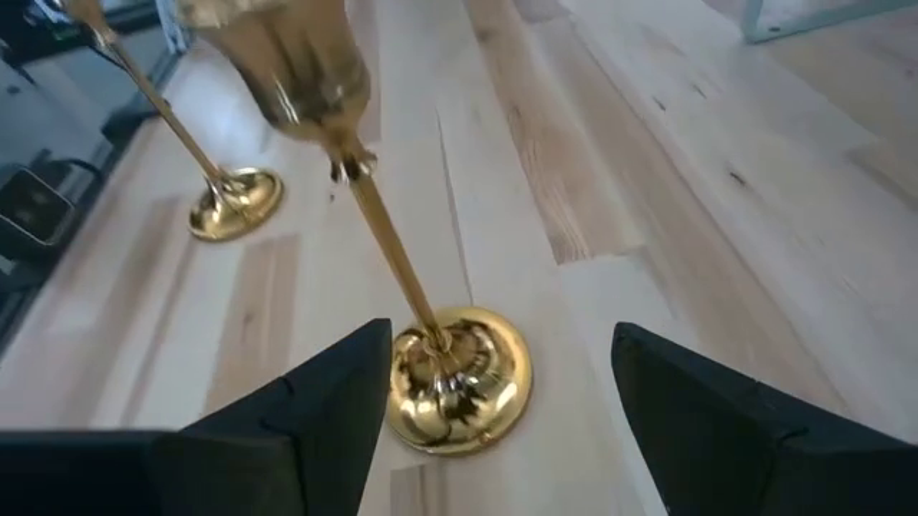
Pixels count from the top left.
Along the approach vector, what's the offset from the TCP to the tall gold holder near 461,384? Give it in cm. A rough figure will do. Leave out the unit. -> 6
